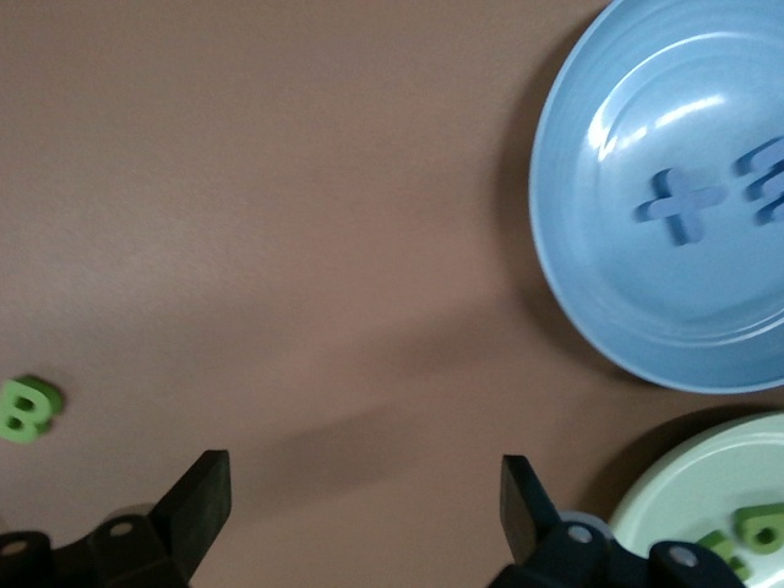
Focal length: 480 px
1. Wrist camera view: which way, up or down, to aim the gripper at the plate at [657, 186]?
up
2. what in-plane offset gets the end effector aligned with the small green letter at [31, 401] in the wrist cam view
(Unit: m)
left by 0.177 m, up by 0.003 m
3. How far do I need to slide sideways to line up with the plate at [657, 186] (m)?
right by 0.136 m
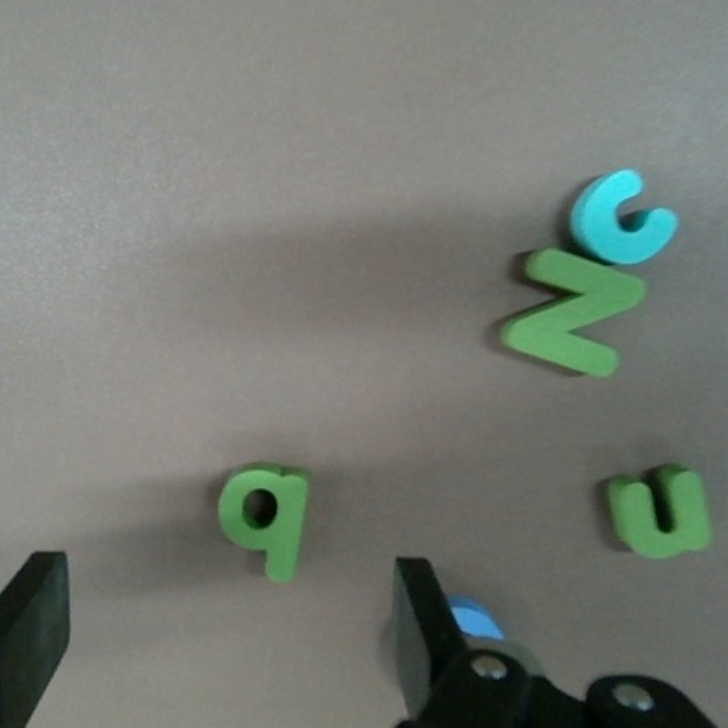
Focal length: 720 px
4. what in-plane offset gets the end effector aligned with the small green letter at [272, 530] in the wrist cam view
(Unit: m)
right by 0.009 m, up by 0.003 m
